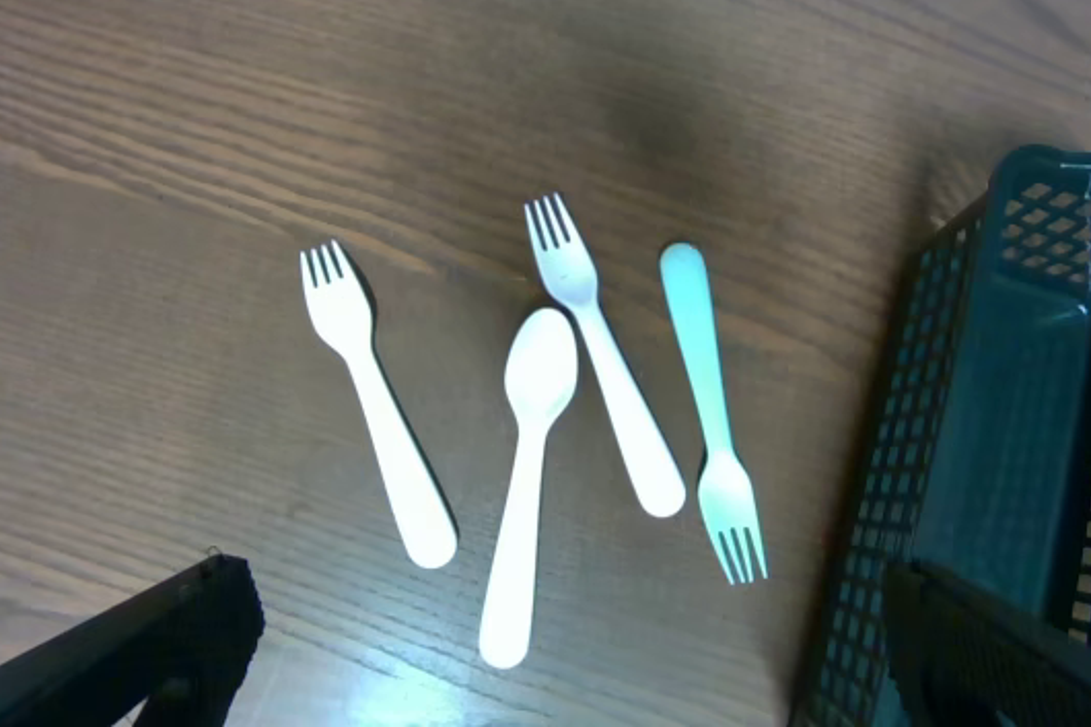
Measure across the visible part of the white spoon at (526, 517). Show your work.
Actual size ≈ 16.0 cm
Endpoints: (512, 665), (546, 310)
Size in the image = √((546 − 512)² + (665 − 310)²) = 357 px
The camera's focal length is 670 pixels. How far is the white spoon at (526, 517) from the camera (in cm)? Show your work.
Distance = focal length × actual size / size in the image = 670 × 16.0 / 357 = 30.0 cm
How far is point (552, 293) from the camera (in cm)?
32.2
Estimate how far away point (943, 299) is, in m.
0.280
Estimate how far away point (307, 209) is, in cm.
32.2
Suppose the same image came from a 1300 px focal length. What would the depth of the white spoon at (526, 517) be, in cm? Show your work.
Distance = focal length × actual size / size in the image = 1300 × 16.0 / 357 = 58.3 cm
